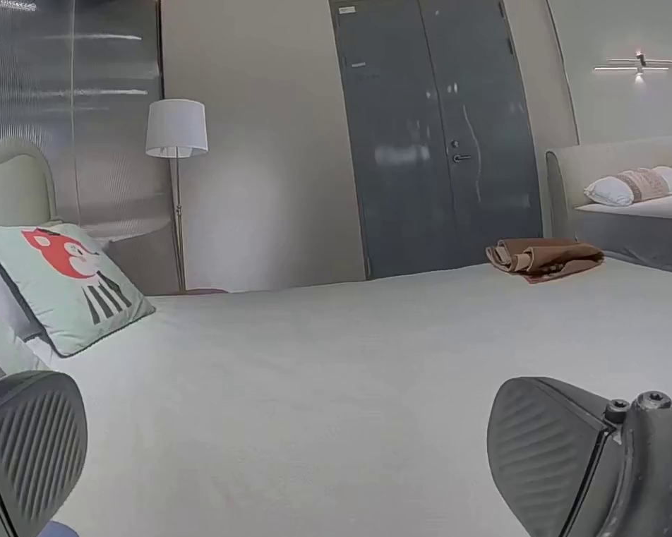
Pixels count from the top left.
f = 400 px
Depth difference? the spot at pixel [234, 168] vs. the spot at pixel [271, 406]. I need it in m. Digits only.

2.21

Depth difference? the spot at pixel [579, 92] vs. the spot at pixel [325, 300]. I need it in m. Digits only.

1.60

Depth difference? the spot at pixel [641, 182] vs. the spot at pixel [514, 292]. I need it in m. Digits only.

1.36

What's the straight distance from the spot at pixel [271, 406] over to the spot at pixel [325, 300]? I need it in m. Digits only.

0.58

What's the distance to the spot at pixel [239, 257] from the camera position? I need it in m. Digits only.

2.89

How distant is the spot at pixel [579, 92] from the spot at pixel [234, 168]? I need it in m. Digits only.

2.87

